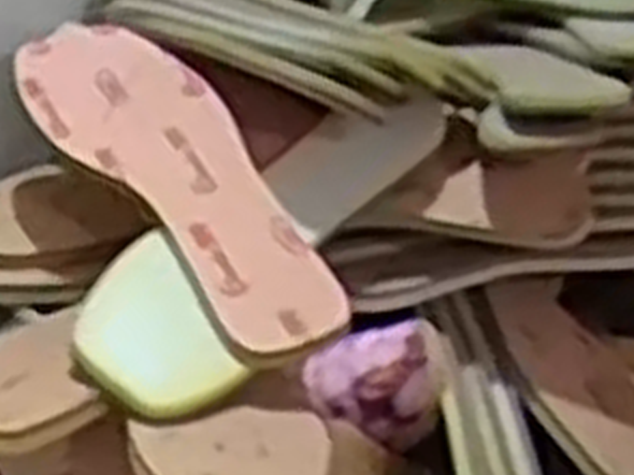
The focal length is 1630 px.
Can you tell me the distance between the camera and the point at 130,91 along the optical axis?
2.678 feet

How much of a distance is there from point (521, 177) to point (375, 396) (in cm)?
12.9

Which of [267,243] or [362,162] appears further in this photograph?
[362,162]

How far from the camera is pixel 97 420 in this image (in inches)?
27.56

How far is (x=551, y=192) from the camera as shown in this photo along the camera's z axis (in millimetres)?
828

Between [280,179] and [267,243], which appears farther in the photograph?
[280,179]

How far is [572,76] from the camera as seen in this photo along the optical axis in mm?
869

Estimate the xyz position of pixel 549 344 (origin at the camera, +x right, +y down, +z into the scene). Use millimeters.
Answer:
(118, 55, 845)

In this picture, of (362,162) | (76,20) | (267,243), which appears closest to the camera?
(267,243)

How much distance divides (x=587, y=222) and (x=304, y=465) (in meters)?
0.240

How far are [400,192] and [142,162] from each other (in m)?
0.131

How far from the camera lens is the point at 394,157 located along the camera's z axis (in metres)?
0.819

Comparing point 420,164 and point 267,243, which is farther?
point 420,164

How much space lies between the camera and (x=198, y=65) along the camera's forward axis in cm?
82.7

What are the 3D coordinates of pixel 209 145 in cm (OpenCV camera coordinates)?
(-5.2, -4.5, 79.1)

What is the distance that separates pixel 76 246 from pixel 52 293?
34mm

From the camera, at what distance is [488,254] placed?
83.3 centimetres

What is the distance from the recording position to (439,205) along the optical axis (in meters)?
0.804

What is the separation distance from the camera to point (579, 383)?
33.10 inches

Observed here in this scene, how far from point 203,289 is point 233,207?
46mm

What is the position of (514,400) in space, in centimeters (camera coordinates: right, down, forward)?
(9.8, 8.2, 82.9)

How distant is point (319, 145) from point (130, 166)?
0.327 feet

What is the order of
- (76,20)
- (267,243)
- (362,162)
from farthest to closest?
1. (76,20)
2. (362,162)
3. (267,243)
